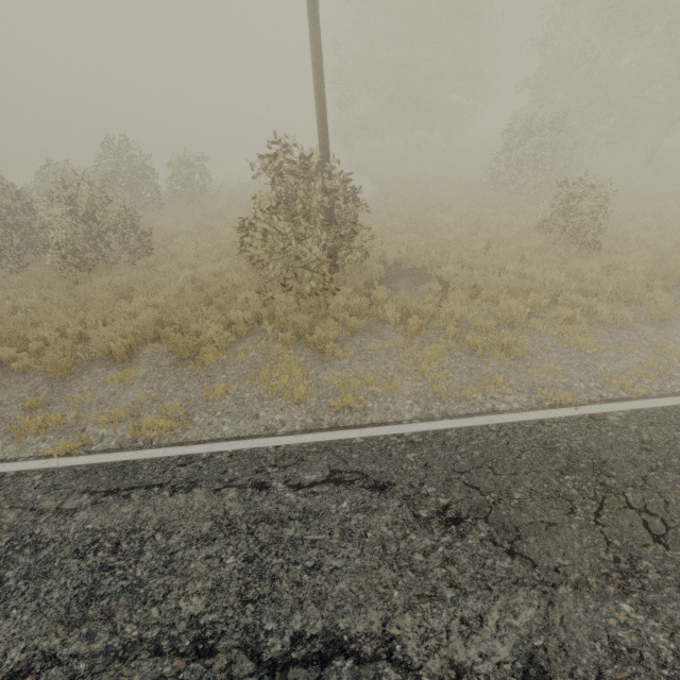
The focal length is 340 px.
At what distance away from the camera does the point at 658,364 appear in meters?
6.00

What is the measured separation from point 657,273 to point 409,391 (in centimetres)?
747

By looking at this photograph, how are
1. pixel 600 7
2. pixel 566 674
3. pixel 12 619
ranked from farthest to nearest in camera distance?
pixel 600 7
pixel 12 619
pixel 566 674

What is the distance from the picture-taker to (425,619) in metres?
3.08

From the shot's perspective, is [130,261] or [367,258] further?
[130,261]

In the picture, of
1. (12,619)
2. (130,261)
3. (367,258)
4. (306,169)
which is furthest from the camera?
(130,261)

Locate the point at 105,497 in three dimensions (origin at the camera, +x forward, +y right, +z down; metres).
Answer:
(4.39, -3.03, 2.04)

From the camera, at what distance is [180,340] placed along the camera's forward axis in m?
6.83

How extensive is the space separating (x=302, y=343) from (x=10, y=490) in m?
4.95

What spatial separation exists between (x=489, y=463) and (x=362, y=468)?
1.64 m

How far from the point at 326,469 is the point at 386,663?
2021 mm

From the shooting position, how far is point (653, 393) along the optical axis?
5.39m

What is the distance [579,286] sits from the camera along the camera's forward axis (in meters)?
8.30

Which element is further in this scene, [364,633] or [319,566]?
[319,566]

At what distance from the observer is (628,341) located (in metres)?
6.59

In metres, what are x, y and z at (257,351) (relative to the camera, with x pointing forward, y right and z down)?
(7.20, -1.74, 0.24)

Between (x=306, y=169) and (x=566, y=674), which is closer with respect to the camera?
(x=566, y=674)

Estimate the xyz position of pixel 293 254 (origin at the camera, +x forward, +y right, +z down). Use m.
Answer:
(8.58, -1.17, -2.16)

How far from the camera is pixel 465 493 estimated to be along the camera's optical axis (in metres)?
4.08

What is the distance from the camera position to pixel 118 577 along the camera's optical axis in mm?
3572

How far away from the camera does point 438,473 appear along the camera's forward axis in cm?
434

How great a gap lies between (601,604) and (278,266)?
928cm
